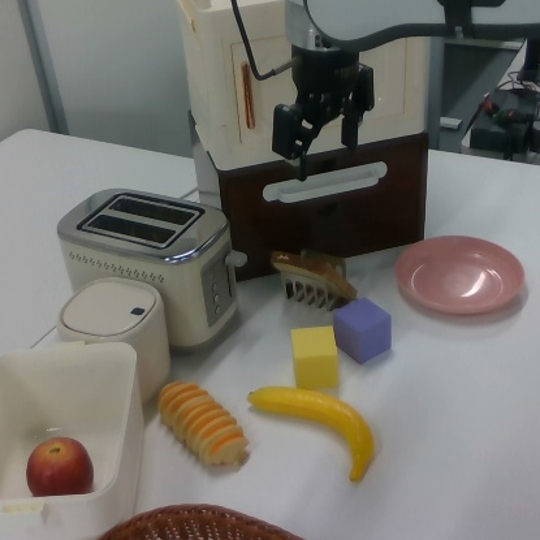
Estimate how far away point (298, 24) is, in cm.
82.6
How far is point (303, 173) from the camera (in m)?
0.94
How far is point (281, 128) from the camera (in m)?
0.89
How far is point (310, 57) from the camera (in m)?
0.85
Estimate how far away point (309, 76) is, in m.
0.86
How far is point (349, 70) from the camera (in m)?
0.86
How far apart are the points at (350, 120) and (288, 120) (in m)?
0.13
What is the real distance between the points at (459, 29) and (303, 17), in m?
0.21
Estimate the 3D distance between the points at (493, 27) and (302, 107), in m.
0.29
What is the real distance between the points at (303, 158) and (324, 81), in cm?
10.0
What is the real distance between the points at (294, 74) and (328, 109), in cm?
5.6
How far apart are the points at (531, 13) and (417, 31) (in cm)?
9.4
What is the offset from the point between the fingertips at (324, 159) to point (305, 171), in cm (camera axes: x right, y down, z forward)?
-2.7, 1.7, -3.8
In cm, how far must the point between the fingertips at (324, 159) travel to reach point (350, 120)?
5.7
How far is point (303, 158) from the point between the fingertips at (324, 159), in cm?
6.0
